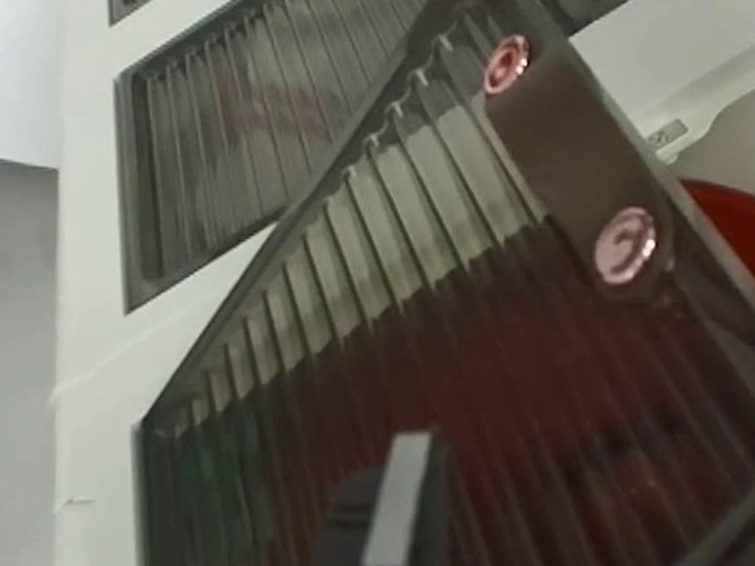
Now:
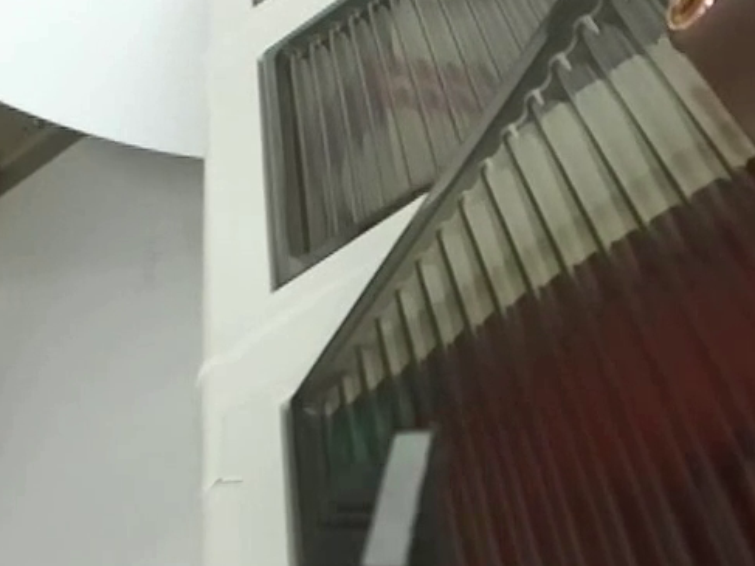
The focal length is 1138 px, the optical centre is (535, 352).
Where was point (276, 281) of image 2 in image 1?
[129, 304]
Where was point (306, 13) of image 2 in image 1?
[163, 35]
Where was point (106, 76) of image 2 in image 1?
out of view
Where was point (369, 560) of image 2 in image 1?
on the gripper
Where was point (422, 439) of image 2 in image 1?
on the gripper
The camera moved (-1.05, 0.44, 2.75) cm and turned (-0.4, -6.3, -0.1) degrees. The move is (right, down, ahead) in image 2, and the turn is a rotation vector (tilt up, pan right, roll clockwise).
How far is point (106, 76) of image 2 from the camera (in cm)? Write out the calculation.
In image 1: out of view, so can't triangulate
Estimated depth ~ 88.9 cm
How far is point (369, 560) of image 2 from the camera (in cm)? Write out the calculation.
In image 1: it moves with the camera, so can't triangulate
Estimated depth ~ 12.5 cm
